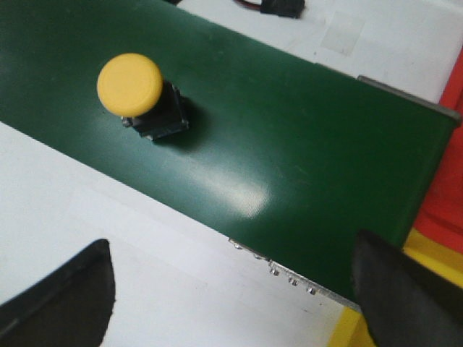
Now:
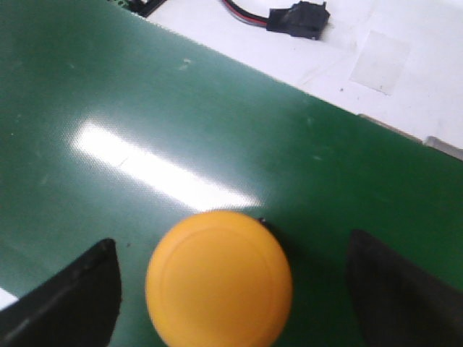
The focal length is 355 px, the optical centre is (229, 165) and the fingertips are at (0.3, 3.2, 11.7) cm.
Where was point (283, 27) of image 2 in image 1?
[272, 10]
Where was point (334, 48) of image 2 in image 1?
[309, 24]
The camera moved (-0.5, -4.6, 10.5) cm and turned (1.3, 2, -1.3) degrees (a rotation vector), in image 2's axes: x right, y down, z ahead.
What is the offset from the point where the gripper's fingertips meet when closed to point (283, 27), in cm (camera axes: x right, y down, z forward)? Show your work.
Match in image 1: (272, 10)
Lens distortion: small
Corrected for the turn = (272, 10) rotated by (-1.3, -2, 1.3) degrees = (262, 21)
Shift in x = 262 - 283 = -21 px
Pixels from centre = 262 - 229 = 33 px
Depth = (focal length · move right - pixels from centre · move ahead) / shift = (355 · (-0.5) - 33 · 10.5) / (-21) = (-177.5 - 346.5) / (-21) = -524 / (-21) = 25.0 cm
Right of the camera = (x - centre x) · depth / focal length = (283 - 229) · 25.0 / 355 = 3.8 cm
Down from the camera = (y - centre y) · depth / focal length = (27 - 165) · 25.0 / 355 = -9.7 cm
Offset = (right, down, depth) - fingertips = (3.8, -9.7, 25.0) - (0.3, 3.2, 11.7) = (3.5, -12.9, 13.3) cm
Between the fingers? no
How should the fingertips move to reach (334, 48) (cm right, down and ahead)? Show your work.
Match in image 1: (309, 24)
Lens distortion: small
Corrected for the turn = (309, 24) rotated by (-1.3, -2, 1.3) degrees = (298, 36)
Shift in x = 298 - 334 = -36 px
Pixels from centre = 298 - 229 = 69 px
Depth = (focal length · move right - pixels from centre · move ahead) / shift = (355 · (-0.5) - 69 · 10.5) / (-36) = (-177.5 - 724.5) / (-36) = -902 / (-36) = 25.1 cm
Right of the camera = (x - centre x) · depth / focal length = (334 - 229) · 25.1 / 355 = 7.4 cm
Down from the camera = (y - centre y) · depth / focal length = (48 - 165) · 25.1 / 355 = -8.3 cm
Offset = (right, down, depth) - fingertips = (7.4, -8.3, 25.1) - (0.3, 3.2, 11.7) = (7.1, -11.5, 13.4) cm
Between the fingers? no
